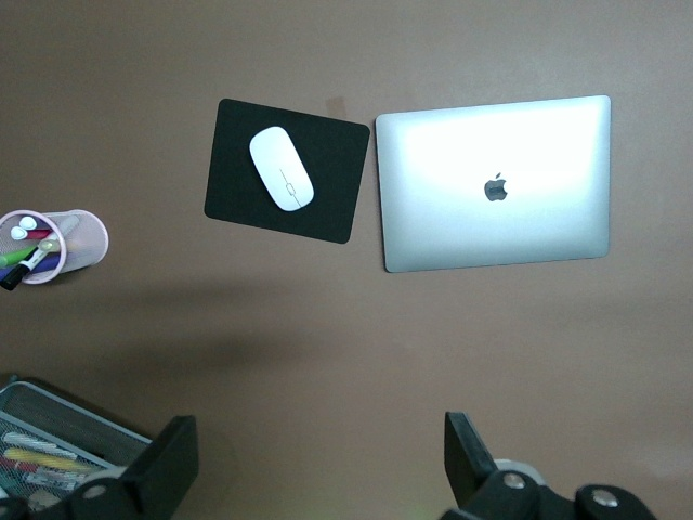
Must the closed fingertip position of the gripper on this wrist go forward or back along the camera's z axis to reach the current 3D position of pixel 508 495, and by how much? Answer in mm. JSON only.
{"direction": "back", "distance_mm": 66}

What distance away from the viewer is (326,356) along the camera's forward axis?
1.998 ft

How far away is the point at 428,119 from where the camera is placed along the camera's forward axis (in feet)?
1.789

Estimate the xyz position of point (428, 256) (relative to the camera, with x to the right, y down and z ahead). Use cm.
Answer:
(10.7, -1.2, 57.4)

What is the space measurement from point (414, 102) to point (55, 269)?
0.493 m

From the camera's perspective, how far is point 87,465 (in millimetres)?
588

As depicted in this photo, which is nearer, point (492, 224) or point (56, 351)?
point (492, 224)

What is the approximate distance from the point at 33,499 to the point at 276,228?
0.531 metres

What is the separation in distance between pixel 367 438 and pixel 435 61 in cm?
53.7

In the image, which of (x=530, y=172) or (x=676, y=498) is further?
(x=676, y=498)

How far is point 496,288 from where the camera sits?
583 mm

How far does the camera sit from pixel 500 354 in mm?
598

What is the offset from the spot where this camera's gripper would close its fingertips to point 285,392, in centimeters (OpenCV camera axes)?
(-8.5, 12.7, 45.6)

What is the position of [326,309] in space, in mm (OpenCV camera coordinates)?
(-33, 63, 598)

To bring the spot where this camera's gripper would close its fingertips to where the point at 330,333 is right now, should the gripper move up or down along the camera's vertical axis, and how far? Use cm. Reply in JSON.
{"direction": "down", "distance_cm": 3.6}

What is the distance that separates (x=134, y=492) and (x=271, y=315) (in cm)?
49.5

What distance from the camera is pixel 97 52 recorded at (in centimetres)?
55.4

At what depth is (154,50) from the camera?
0.551m

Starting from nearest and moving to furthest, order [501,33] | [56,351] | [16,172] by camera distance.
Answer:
[501,33], [16,172], [56,351]

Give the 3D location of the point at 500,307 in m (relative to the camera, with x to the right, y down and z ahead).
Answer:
(0.212, 0.059, 0.587)

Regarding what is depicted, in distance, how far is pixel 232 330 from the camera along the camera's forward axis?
0.609 m

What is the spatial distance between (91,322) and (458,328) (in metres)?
0.537

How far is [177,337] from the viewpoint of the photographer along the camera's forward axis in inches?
24.17

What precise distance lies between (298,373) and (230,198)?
10.55 inches

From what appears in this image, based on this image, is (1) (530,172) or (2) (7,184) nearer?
(1) (530,172)

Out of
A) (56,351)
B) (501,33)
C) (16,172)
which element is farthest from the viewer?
(56,351)

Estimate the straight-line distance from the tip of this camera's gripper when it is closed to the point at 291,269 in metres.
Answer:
0.436
